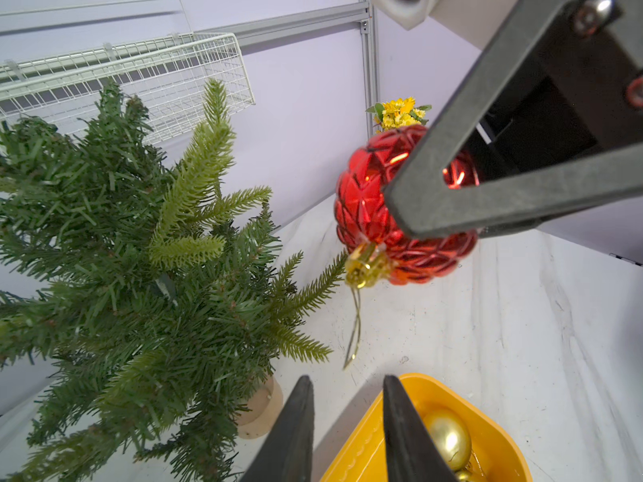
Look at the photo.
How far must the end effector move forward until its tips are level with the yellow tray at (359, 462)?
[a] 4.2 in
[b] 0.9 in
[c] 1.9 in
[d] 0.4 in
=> a
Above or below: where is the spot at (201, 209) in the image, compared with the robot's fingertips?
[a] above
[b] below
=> a
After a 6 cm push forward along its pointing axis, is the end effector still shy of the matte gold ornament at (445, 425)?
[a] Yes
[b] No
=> a
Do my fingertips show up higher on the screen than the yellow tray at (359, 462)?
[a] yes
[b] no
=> a
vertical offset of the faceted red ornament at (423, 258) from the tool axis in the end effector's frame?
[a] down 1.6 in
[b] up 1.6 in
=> b
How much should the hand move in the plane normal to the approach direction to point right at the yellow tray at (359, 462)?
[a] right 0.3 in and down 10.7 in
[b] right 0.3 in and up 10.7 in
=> a
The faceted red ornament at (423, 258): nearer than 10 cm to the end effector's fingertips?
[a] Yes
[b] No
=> a
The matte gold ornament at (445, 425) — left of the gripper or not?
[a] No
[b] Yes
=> a
